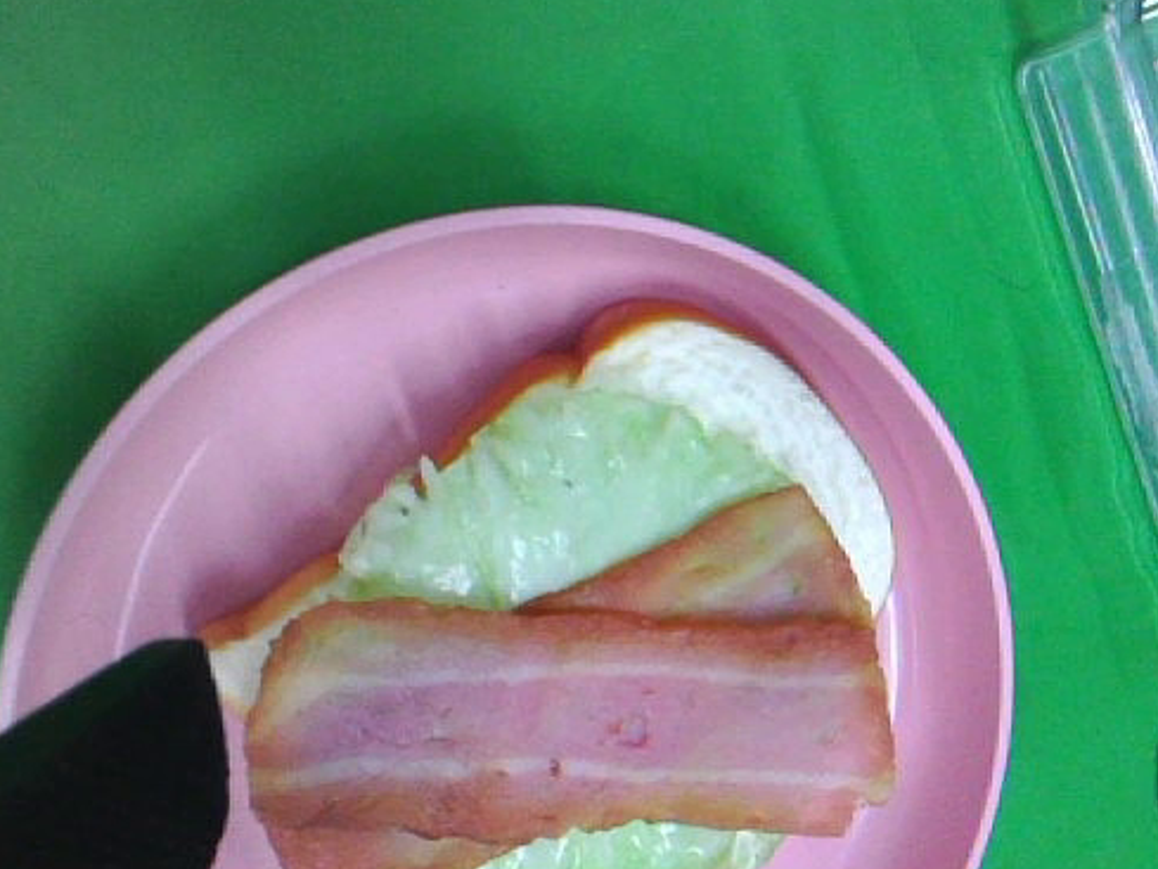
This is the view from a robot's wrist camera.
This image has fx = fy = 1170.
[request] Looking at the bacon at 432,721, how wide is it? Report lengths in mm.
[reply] 44 mm
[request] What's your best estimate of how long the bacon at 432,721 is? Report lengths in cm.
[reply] 13.3 cm
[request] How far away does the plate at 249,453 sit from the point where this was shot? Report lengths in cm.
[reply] 23.3 cm
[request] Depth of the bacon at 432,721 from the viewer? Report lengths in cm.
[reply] 22.8 cm
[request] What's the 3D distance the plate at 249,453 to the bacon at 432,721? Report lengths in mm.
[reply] 64 mm
